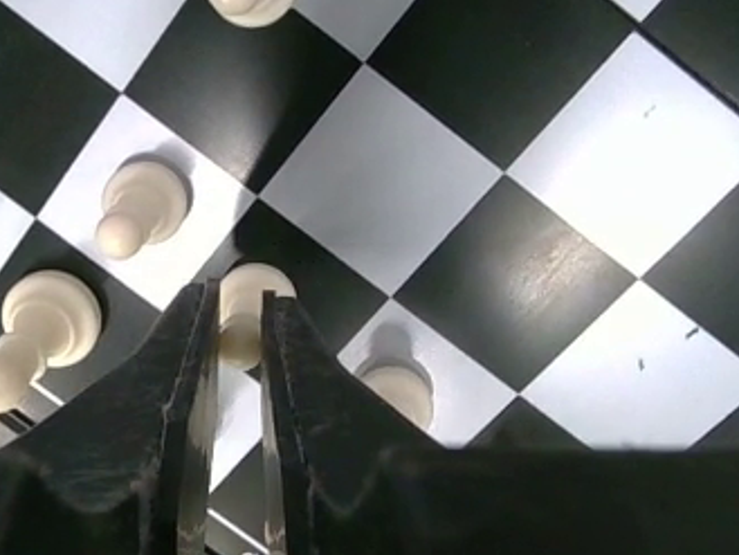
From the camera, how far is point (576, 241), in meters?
About 0.162 meters
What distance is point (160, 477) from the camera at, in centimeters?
About 8.5 centimeters
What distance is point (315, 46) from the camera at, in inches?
About 5.9 inches
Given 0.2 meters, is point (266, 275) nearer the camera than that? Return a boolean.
True
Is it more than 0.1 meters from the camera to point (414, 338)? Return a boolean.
True
